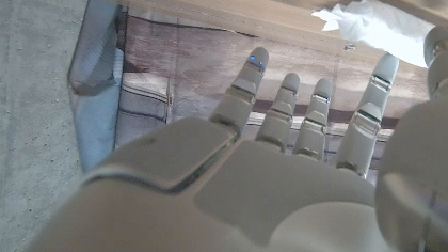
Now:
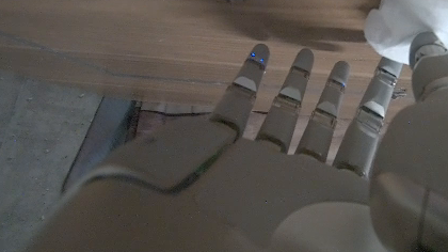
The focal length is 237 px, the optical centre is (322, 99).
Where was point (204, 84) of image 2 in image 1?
[191, 11]
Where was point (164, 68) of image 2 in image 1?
out of view
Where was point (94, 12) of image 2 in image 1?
out of view
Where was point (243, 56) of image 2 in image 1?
[226, 7]
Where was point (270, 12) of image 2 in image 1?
out of view
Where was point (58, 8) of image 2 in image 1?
out of view
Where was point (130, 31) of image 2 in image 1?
out of view
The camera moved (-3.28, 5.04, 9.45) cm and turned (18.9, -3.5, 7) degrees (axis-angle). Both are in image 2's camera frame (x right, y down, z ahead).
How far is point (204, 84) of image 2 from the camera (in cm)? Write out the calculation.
In image 1: (191, 11)
Lens distortion: small, but non-square pixels can throw off triangulation
Depth ≈ 36.4 cm
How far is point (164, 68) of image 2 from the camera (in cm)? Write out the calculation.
In image 1: out of view, so can't triangulate
Depth ≈ 30.3 cm
